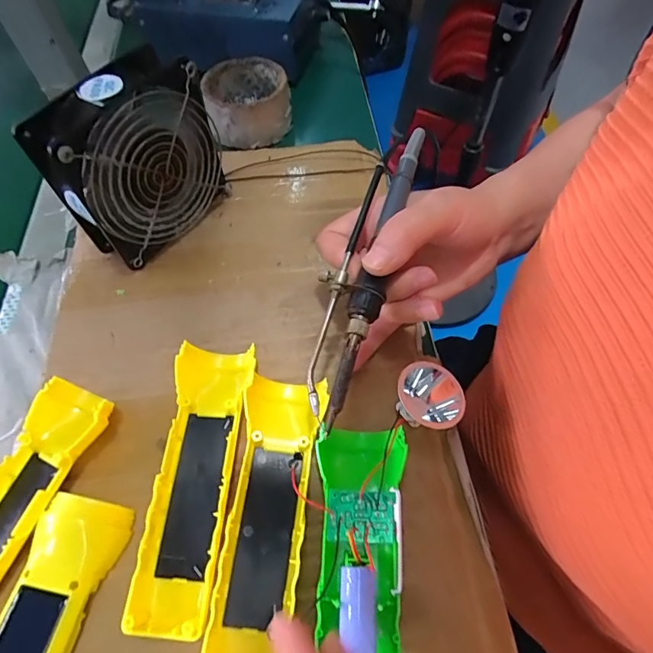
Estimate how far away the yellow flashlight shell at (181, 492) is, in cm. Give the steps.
Edge pixels: (215, 353), (160, 638)
Physical span across the view ≈ 17.8 cm
Span in the image = √((215 - 160)² + (638 - 353)²) = 290 px
Focal length ≈ 430 px
Distance from the camera = focal length · physical span / span in the image = 430 · 17.8 / 290 = 26.4 cm
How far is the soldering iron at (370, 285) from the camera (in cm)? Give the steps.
Edge pixels: (412, 133), (327, 436)
Physical span across the view ≈ 19.2 cm
Span in the image = √((412 - 327)² + (436 - 133)²) = 315 px
Distance from the camera = focal length · physical span / span in the image = 430 · 19.2 / 315 = 26.2 cm
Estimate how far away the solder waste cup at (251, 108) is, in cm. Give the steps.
Edge pixels: (245, 57), (245, 149)
Physical span across the view ≈ 9.5 cm
Span in the image = 149 - 57 = 92 px
Distance from the camera = focal length · physical span / span in the image = 430 · 9.5 / 92 = 44.4 cm
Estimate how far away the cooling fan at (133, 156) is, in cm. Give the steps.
Edge pixels: (48, 183), (197, 72)
Physical span across the view ≈ 14.4 cm
Span in the image = √((197 - 48)² + (183 - 72)²) = 186 px
Distance from the camera = focal length · physical span / span in the image = 430 · 14.4 / 186 = 33.3 cm
